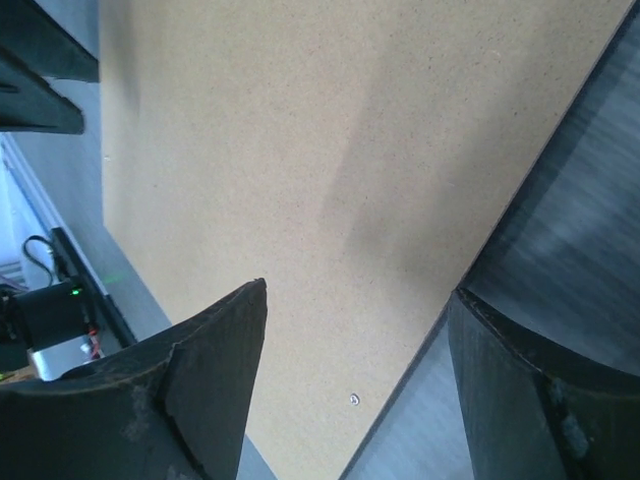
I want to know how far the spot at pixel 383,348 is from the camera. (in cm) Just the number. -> 18.7
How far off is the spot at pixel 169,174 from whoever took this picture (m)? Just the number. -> 0.290
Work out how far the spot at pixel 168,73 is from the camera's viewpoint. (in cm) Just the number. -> 26.3
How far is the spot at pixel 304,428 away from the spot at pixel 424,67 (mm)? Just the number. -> 193
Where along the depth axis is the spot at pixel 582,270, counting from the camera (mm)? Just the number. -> 121
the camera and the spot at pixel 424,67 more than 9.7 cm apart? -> yes
